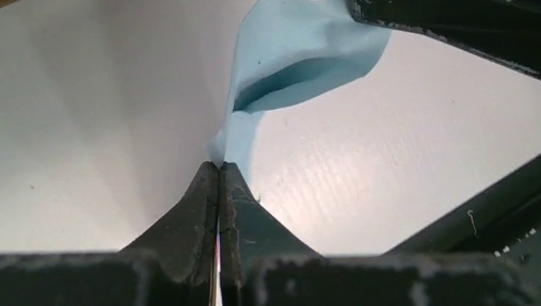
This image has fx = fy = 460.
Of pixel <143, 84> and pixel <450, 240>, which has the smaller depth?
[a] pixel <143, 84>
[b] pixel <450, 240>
[a] pixel <143, 84>
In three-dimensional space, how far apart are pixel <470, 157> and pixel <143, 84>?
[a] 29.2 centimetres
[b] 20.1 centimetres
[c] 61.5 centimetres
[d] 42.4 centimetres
[b] 20.1 centimetres
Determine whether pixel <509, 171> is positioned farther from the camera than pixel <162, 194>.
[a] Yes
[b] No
[a] Yes
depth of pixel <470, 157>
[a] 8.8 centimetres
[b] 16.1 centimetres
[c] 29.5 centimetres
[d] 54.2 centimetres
[c] 29.5 centimetres
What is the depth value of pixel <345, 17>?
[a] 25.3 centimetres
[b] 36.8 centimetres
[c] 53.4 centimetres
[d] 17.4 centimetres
[d] 17.4 centimetres
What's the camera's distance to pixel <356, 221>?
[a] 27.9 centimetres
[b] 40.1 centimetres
[a] 27.9 centimetres
